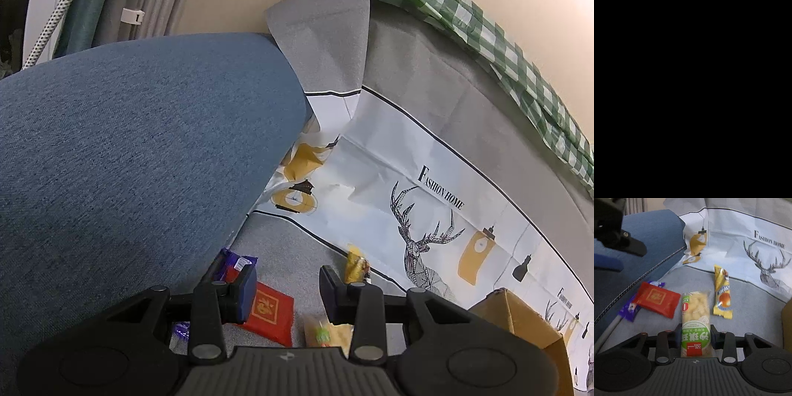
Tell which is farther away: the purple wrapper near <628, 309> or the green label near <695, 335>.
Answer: My answer is the purple wrapper.
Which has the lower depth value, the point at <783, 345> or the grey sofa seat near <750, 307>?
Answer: the point at <783, 345>
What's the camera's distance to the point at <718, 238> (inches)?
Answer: Depth: 13.7 in.
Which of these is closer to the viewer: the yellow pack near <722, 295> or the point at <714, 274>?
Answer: The yellow pack near <722, 295> is closer.
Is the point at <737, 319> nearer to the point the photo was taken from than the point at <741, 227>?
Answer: Yes
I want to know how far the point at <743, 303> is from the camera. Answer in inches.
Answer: 7.9 in or so.
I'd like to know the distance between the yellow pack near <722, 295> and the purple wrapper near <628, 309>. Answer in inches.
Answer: The distance is about 6.6 in.
